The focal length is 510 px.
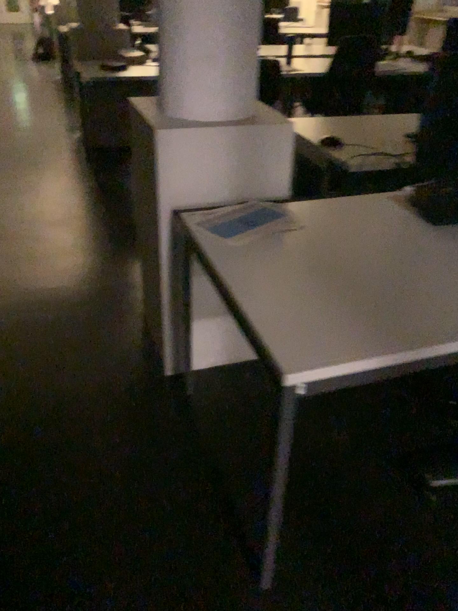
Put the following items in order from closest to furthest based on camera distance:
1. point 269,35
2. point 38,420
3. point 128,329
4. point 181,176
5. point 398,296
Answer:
point 398,296 < point 181,176 < point 38,420 < point 128,329 < point 269,35

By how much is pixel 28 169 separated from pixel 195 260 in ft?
10.2

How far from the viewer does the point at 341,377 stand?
39.6 inches

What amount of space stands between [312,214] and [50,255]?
5.87 ft

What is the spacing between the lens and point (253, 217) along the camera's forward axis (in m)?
1.57

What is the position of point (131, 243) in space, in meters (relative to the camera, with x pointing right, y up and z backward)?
(-0.57, 0.33, -3.02)

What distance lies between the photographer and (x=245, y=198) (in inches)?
69.1

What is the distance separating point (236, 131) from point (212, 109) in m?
0.10

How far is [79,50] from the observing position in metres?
4.21

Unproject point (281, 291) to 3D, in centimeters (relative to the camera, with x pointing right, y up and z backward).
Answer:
(13, 2, -120)

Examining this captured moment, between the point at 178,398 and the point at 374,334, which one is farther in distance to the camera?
the point at 178,398

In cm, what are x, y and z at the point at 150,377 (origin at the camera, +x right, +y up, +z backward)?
(-31, -31, -203)

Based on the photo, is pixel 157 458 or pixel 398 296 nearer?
pixel 398 296

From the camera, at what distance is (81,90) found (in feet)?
11.9

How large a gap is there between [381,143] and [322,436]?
1.35 m

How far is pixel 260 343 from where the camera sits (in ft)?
3.35

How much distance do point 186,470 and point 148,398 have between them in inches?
14.6

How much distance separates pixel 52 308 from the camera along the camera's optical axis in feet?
7.95

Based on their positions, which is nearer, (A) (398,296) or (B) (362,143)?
(A) (398,296)

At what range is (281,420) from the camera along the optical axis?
3.47 ft

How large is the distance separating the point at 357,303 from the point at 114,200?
2.69 meters

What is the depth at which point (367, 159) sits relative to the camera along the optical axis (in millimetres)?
2150

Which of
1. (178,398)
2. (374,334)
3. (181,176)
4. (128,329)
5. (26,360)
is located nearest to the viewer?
(374,334)
